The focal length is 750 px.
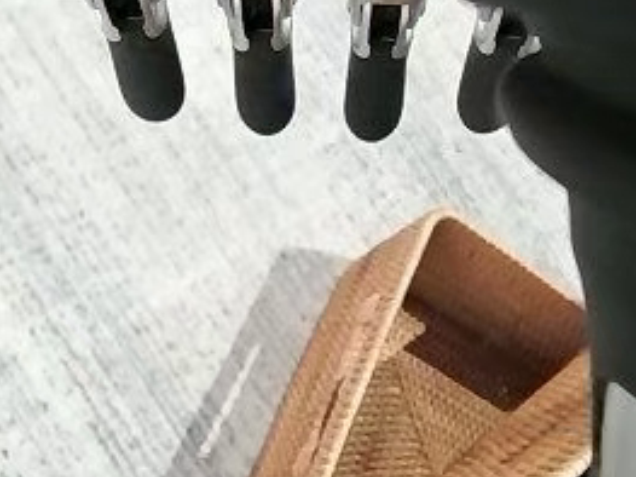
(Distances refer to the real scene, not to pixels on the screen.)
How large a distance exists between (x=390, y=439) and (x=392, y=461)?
0.02 metres

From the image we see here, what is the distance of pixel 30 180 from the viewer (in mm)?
526

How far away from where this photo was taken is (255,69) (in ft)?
0.56

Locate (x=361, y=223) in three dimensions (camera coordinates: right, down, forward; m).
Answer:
(0.038, -0.012, 0.637)

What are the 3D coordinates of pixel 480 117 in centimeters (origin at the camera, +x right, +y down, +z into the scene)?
(3.6, -2.7, 16.8)

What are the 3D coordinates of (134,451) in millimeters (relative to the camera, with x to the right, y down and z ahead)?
(-122, 142, 488)

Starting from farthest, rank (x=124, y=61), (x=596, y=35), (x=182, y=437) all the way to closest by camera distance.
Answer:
(x=182, y=437)
(x=124, y=61)
(x=596, y=35)

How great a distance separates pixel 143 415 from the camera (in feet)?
1.64

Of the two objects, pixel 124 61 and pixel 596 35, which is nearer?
pixel 596 35

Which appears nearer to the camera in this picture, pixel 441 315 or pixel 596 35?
pixel 596 35

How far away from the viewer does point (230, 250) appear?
57.4 cm

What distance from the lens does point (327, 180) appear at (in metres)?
0.64

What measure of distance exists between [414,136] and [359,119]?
0.53 metres

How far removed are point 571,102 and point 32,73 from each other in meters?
0.56

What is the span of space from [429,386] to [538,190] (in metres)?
0.25

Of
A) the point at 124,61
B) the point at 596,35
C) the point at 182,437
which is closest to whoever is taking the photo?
the point at 596,35

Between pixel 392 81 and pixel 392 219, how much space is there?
48.6 cm

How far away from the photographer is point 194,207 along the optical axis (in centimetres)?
57.3

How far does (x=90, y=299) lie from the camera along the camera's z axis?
1.680 feet

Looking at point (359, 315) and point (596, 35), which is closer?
point (596, 35)

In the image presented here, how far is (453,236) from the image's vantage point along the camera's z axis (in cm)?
53.5

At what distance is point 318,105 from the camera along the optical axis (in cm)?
66.2

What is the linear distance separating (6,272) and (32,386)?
0.259 feet
